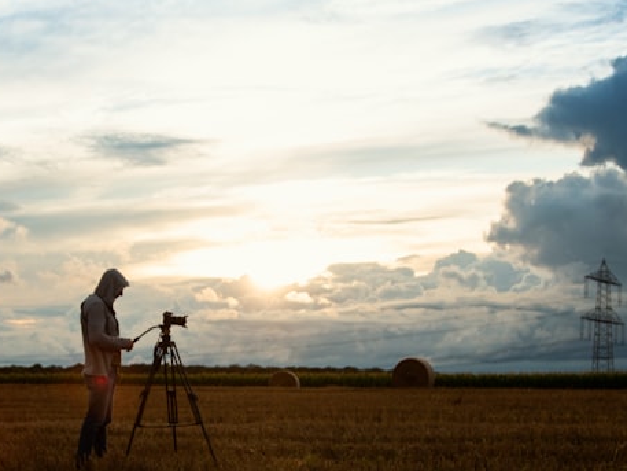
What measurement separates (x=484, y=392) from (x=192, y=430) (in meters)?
23.9

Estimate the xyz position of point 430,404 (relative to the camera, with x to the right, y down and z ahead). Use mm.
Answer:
(3806, 5576, 35065)

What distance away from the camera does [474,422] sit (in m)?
26.7

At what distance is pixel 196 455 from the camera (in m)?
17.3

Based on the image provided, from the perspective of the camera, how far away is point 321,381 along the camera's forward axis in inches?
2438

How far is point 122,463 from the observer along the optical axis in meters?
15.7

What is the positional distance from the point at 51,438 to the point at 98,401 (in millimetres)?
5457

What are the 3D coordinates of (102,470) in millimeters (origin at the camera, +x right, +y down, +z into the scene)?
(-3137, 3504, 15316)

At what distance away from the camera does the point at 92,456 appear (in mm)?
16411

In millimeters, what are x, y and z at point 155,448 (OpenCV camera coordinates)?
(-2793, 3791, 18407)

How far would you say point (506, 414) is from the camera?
30.1 meters

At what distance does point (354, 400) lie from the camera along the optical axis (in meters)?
38.1

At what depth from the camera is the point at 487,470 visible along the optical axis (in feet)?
54.5

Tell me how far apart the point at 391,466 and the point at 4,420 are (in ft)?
46.5

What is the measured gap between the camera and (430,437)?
2183 cm
